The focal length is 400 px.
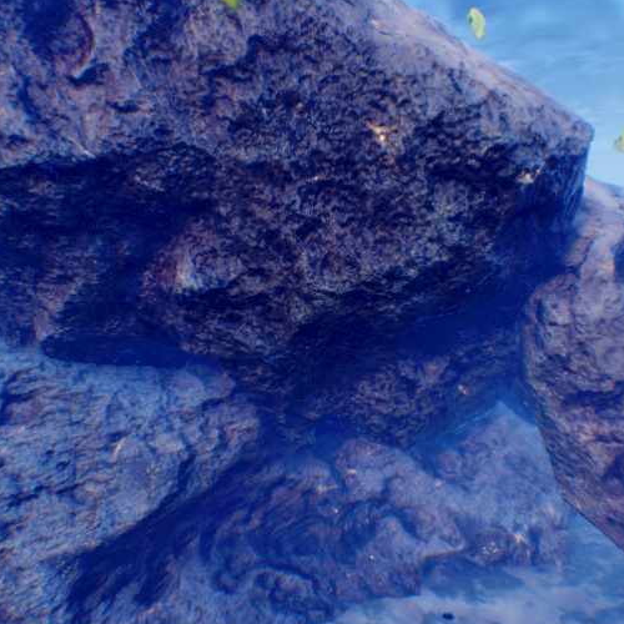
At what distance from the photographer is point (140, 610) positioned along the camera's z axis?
4.98 meters

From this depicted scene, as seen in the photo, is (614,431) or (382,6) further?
(614,431)

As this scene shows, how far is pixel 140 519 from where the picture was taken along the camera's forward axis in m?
4.84

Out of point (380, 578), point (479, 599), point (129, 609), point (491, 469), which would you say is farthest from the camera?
point (491, 469)

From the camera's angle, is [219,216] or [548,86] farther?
[548,86]

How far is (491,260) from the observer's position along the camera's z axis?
432cm

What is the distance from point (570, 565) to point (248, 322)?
6.26 m

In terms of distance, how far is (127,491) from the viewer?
4926 mm

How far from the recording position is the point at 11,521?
4.48 metres

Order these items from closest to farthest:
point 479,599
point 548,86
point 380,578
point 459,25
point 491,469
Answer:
point 479,599 < point 380,578 < point 491,469 < point 459,25 < point 548,86

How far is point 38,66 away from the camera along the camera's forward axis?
3.80 m

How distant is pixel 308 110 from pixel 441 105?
123 centimetres

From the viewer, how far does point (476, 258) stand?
4181 millimetres

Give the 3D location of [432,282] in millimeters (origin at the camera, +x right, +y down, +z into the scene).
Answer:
(1300, -327, 4290)

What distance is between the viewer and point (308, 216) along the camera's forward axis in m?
4.06

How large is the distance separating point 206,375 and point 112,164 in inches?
132

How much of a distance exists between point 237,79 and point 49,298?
128 inches

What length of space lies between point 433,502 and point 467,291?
13.7ft

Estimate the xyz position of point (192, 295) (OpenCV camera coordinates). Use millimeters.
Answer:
(-1291, -194, 4332)

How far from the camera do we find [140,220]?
4.47 metres

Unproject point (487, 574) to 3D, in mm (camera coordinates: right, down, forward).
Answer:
(2676, 3989, 6260)

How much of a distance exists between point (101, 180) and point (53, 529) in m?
3.87

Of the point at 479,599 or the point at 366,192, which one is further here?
the point at 479,599
